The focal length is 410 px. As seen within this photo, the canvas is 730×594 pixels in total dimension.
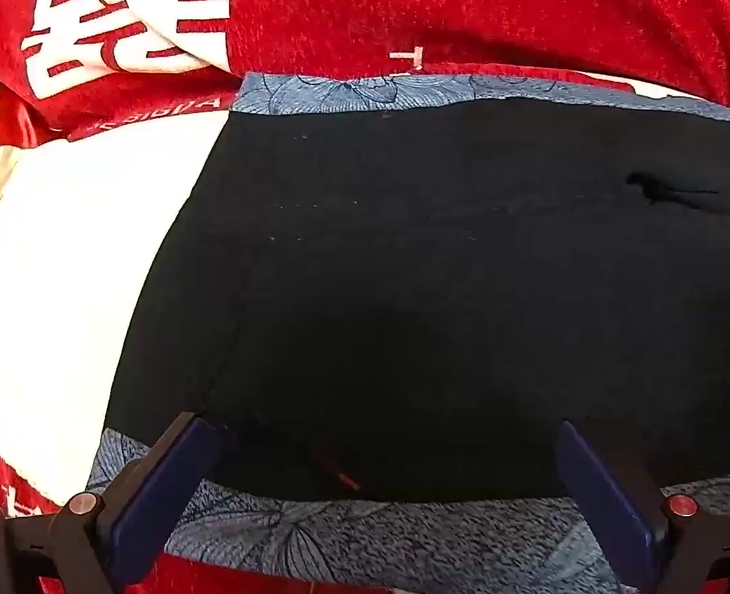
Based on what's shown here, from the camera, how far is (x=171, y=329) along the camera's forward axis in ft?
0.63

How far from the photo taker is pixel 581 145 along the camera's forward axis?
0.24 metres

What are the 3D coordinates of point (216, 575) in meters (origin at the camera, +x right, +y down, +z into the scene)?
(-0.071, 0.131, 0.153)

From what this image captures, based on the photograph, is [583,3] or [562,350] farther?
[583,3]

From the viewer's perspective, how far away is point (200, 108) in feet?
1.26

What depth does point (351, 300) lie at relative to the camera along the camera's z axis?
0.612 feet

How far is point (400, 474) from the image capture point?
0.470ft

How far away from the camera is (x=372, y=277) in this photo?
0.632ft

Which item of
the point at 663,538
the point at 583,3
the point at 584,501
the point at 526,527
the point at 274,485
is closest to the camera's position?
the point at 663,538

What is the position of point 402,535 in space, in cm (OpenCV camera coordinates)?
(1.3, 8.5, 12.9)

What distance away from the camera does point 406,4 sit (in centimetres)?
30.7

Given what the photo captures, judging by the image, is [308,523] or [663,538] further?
[308,523]

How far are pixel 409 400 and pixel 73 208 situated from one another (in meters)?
0.34

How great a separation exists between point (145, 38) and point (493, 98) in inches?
14.40

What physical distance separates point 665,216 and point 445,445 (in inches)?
6.58

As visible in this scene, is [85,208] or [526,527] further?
[85,208]

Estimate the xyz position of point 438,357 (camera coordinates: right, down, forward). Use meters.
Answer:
(0.030, 0.025, 0.166)

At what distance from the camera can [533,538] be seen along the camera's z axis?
0.12 metres

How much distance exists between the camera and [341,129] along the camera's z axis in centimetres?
29.0

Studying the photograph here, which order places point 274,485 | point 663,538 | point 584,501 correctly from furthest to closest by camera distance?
1. point 274,485
2. point 584,501
3. point 663,538

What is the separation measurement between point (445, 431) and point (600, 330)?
0.08 meters

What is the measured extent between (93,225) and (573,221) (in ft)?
1.15

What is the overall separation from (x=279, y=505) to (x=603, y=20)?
0.44 meters
